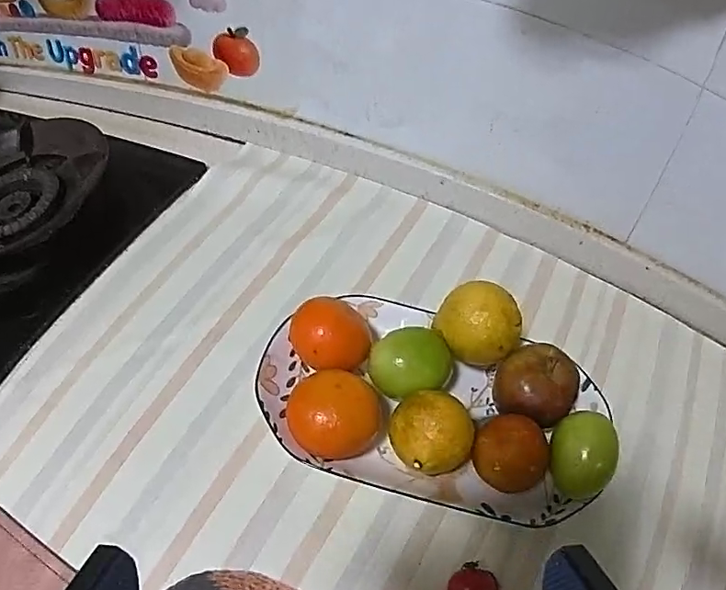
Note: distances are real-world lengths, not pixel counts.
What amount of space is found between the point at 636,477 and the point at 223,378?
1.129 feet

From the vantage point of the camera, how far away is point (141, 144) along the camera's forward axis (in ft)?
2.065

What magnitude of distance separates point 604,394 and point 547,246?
167mm

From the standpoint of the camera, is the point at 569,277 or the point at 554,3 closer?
the point at 554,3

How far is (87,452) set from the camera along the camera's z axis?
1.264 ft

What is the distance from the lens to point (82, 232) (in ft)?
1.738

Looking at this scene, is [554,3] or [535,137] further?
[535,137]

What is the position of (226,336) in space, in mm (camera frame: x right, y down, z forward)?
(-114, 33, 462)

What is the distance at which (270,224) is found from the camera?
21.72 inches

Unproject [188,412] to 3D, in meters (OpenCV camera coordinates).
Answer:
(-0.134, 0.088, 0.414)

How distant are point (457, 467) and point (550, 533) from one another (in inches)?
3.69

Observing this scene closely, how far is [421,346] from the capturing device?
15.76 inches

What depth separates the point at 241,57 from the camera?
0.571 metres

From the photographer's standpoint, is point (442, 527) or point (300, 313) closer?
point (442, 527)

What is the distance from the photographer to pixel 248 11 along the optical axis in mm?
521

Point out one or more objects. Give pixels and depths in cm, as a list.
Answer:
- patterned oval plate (527, 516): 35.6 cm
- black gas stove (2, 227): 50.2 cm
- yellow lemon (478, 322): 39.6 cm
- dark red apple (535, 381): 38.2 cm

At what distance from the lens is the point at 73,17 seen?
0.614 metres

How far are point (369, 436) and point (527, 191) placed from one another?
0.302m
